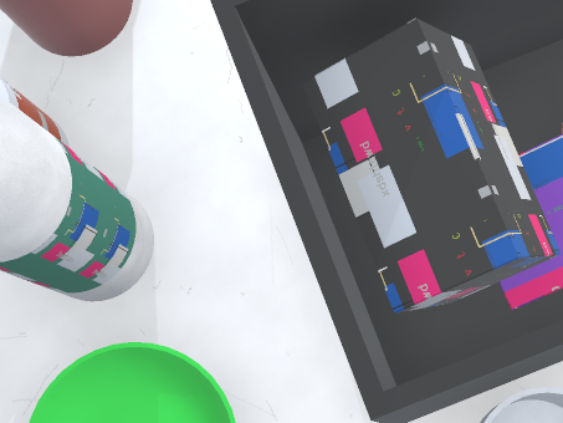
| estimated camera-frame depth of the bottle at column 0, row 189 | 483 millimetres |
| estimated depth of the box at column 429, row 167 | 479 millimetres |
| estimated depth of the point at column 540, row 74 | 663 millimetres |
